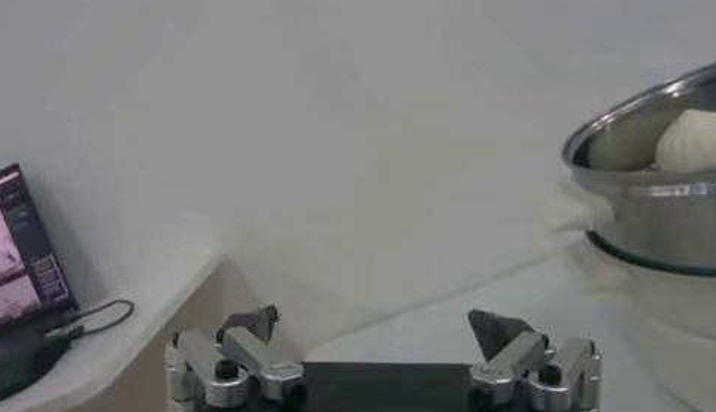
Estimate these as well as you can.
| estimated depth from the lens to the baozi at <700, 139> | 0.452m |
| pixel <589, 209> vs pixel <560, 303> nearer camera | pixel <589, 209> |
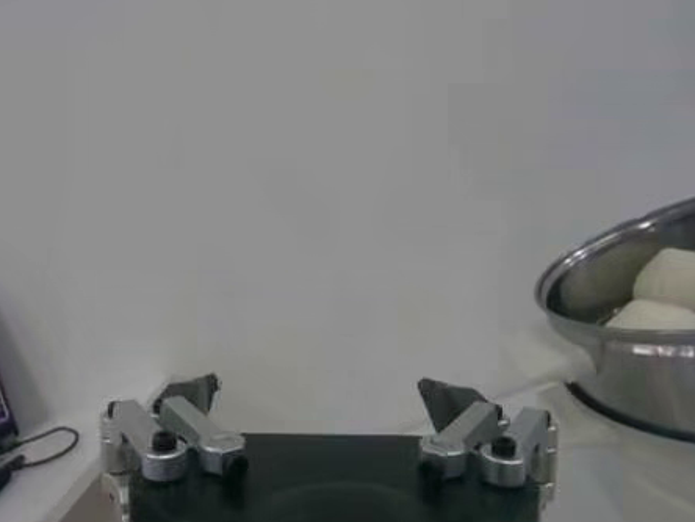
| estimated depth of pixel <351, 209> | 0.728m |
